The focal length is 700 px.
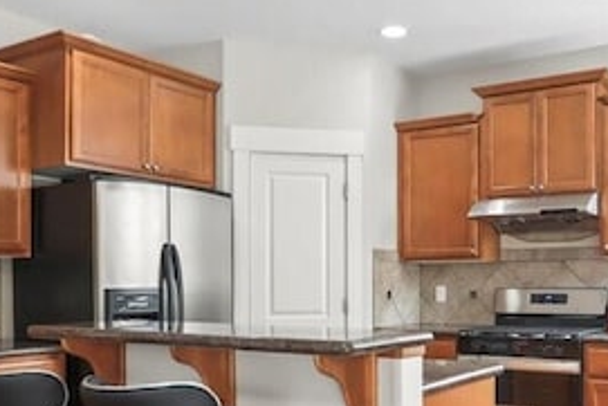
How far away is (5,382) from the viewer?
6.31 ft

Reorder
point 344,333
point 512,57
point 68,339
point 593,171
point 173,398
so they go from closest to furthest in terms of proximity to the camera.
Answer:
point 173,398 < point 344,333 < point 68,339 < point 593,171 < point 512,57

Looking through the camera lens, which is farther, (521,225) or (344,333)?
(521,225)

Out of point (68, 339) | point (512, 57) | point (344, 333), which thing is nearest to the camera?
point (344, 333)

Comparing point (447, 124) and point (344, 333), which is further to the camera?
point (447, 124)

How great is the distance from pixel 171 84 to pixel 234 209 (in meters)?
0.81

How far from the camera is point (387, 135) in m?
4.92

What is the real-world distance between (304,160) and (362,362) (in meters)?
2.97

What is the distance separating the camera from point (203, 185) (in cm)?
450

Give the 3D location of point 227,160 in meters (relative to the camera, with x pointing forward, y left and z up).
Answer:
(4.57, 0.45, 0.25)

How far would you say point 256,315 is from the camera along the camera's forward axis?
4449 millimetres

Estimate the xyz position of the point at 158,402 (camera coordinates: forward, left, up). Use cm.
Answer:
(151, 31, -43)

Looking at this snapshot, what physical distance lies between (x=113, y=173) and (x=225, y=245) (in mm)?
750

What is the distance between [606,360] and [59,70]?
320 centimetres

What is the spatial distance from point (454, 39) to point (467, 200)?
1.01 meters

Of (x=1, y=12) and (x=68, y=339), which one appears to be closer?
(x=68, y=339)

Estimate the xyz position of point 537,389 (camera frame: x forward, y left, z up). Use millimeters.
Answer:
(3669, -1294, -1029)

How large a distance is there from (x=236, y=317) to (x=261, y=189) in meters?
0.83

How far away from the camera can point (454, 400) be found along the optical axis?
2119 millimetres

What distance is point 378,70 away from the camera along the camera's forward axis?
489cm

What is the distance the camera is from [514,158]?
169 inches

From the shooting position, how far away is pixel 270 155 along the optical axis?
15.2 ft

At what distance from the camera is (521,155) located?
4.27 meters
